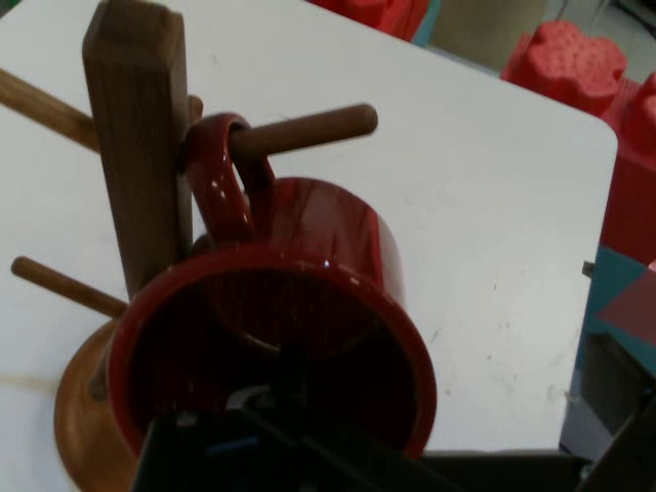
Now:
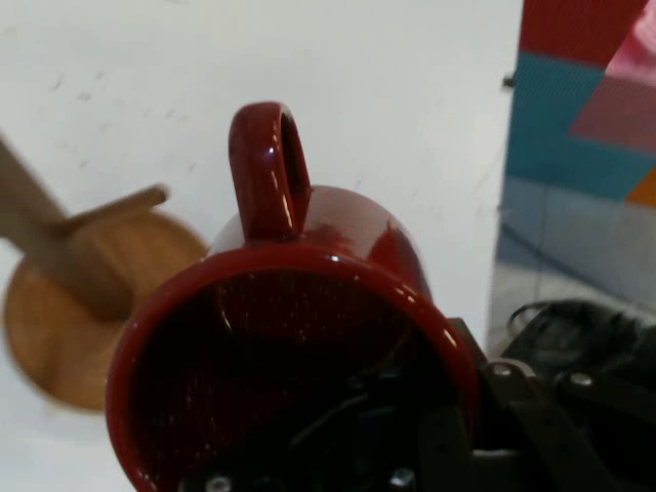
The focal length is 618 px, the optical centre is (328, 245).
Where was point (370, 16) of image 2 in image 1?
[465, 178]
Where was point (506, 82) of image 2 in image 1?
[589, 266]
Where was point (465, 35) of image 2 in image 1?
[551, 215]
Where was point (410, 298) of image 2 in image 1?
moved
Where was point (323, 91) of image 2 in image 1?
[413, 236]
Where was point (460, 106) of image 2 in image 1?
[540, 280]
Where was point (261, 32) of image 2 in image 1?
[364, 169]
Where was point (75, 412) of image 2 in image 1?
out of view
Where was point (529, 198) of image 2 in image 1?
hidden
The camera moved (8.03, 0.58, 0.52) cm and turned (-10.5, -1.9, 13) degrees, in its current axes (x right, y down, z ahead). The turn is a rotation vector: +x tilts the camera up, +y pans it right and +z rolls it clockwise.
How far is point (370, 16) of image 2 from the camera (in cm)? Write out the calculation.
In image 1: (465, 178)
Lens distortion: small
Without the rotation = (465, 178) rotated by (10.5, 1.9, -13) degrees = (460, 26)
Disparity in x = 460 - 370 = 90 px
Pixels from centre = 460 - 328 = 132 px
Depth = (focal length × move right - pixels from centre × move ahead) / disparity = (618 × 8.03 - 132 × 0.52) / 90 = (4962.54 - 68.64) / 90 = 4893.9 / 90 = 54.4 cm
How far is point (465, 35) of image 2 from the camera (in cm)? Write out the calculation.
In image 1: (551, 215)
Lens distortion: small
Without the rotation = (551, 215) rotated by (10.5, 1.9, -13) degrees = (556, 44)
Disparity in x = 556 - 465 = 91 px
Pixels from centre = 556 - 328 = 228 px
Depth = (focal length × move right - pixels from centre × move ahead) / disparity = (618 × 8.03 - 228 × 0.52) / 91 = (4962.54 - 118.56) / 91 = 4843.98 / 91 = 53.2 cm
